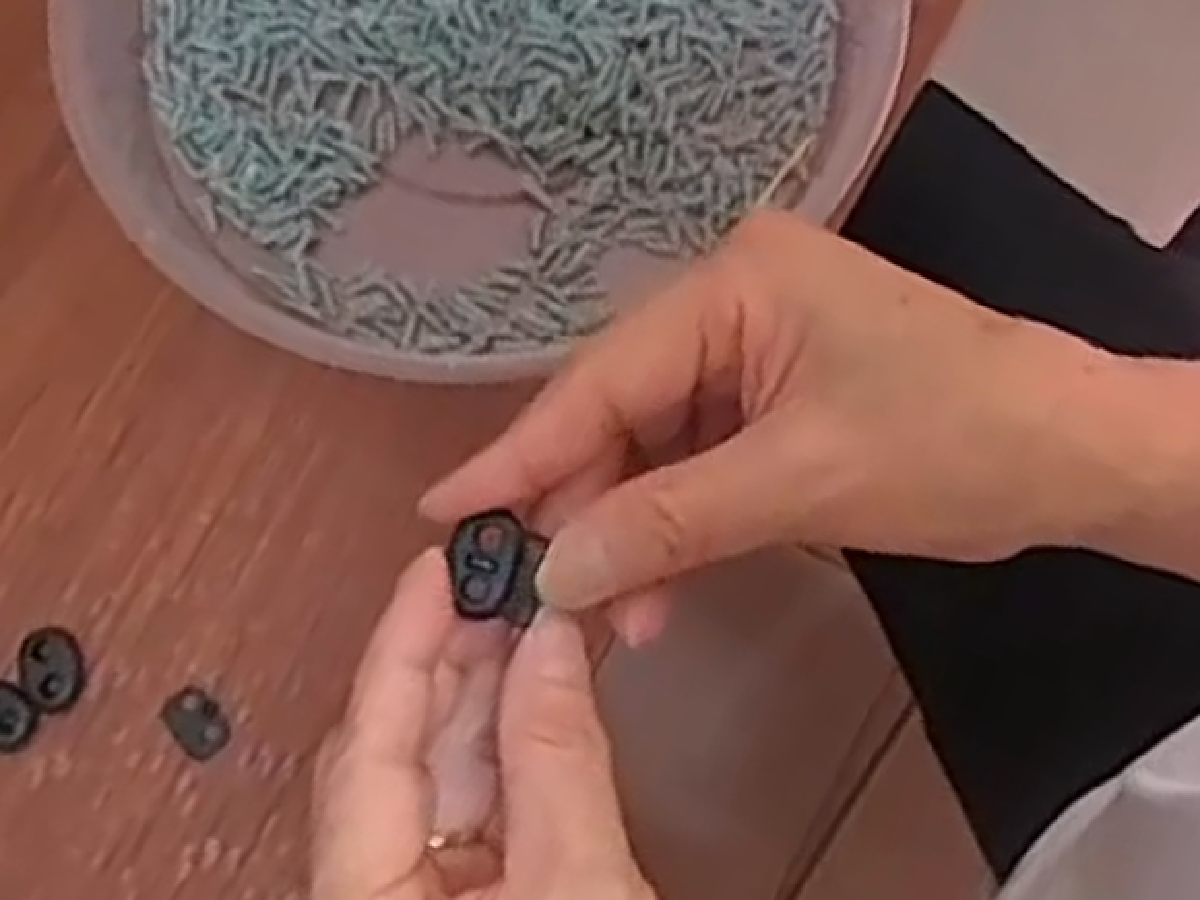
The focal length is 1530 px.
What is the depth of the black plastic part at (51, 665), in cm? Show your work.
Edges: (49, 626), (49, 716)
True size: about 2.4 cm
Size in the image = 716 - 626 = 90 px
Depth = focal length * true size / size in the image = 1530 * 2.4 / 90 = 40.8 cm
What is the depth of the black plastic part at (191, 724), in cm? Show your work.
Edges: (174, 693), (220, 752)
True size: about 2.0 cm
Size in the image = sqrt((220 - 174)^2 + (752 - 693)^2) = 75 px
Depth = focal length * true size / size in the image = 1530 * 2.0 / 75 = 40.8 cm
